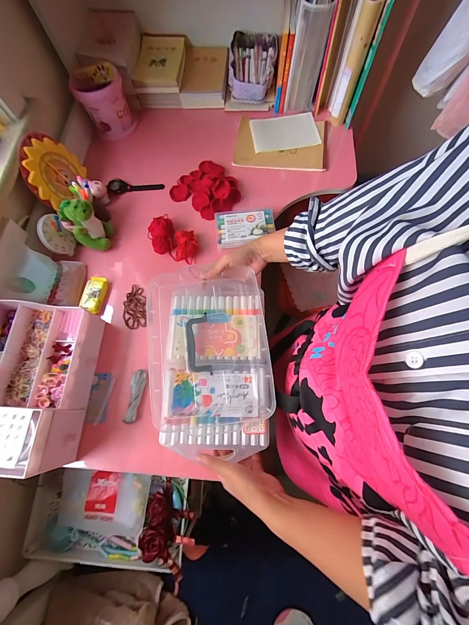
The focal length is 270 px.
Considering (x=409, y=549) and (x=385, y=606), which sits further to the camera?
(x=409, y=549)

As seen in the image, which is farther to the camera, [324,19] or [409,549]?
[324,19]

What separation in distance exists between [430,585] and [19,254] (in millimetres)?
803

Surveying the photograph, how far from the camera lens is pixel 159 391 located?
459mm

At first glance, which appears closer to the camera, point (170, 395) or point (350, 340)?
point (350, 340)

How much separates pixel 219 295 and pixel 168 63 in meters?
0.834

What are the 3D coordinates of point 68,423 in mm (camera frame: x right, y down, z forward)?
(-303, 202, 488)

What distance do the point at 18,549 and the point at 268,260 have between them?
32.21 inches

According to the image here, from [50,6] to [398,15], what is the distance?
0.850m

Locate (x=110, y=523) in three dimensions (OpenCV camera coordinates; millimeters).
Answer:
(-275, 468, 591)

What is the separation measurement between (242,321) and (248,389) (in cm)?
12.7

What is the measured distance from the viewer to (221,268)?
1.632 ft

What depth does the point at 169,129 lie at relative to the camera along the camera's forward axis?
84.4cm

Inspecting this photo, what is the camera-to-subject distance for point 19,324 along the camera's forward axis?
0.522 metres

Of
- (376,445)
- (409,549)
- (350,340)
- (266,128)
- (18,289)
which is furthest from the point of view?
(266,128)

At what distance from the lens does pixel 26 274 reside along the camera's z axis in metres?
0.563

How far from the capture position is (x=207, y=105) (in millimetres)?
831

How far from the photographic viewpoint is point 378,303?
0.689 feet

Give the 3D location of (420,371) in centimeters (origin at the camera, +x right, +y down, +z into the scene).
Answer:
(13.4, 4.2, 19.2)

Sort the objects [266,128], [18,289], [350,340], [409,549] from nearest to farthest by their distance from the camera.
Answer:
[350,340], [409,549], [18,289], [266,128]

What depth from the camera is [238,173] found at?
894 millimetres

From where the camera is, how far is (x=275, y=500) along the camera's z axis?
370mm

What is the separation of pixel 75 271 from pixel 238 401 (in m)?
0.495
